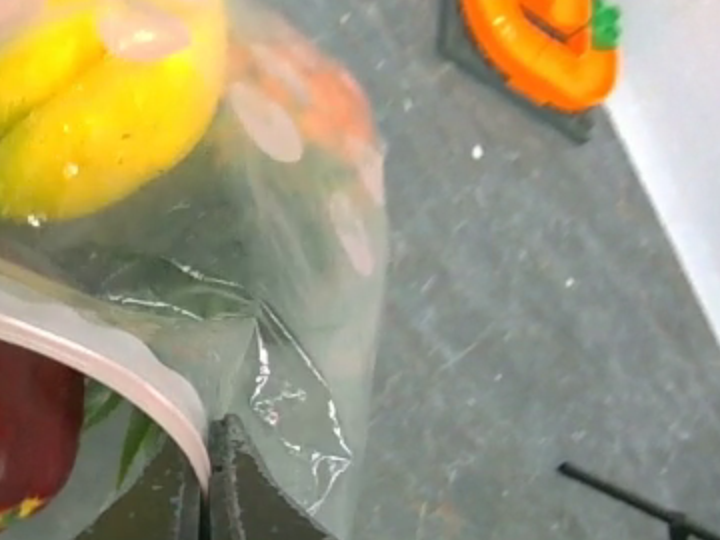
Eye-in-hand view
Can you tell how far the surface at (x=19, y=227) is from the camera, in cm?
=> 25.3
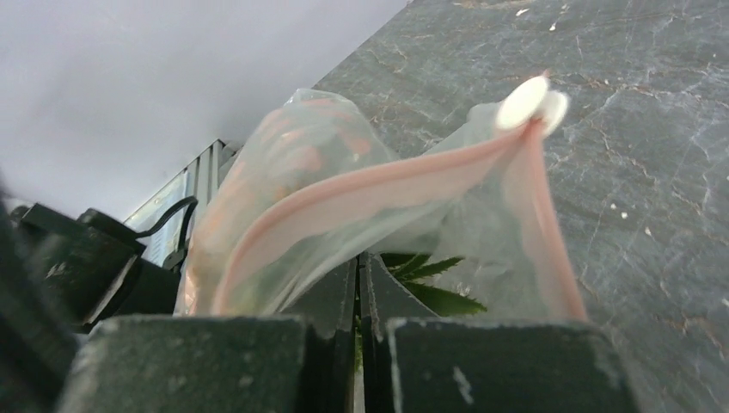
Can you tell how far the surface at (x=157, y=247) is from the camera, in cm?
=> 50.7
